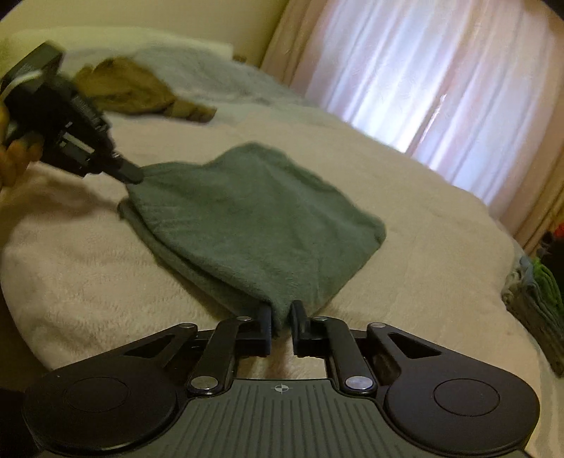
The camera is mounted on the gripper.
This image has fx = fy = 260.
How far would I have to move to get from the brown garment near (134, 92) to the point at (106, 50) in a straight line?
340 millimeters

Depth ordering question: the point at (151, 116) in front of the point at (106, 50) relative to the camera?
Yes

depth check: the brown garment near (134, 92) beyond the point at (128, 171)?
Yes

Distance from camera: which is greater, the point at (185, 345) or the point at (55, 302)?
The point at (55, 302)

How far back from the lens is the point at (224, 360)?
66 millimeters

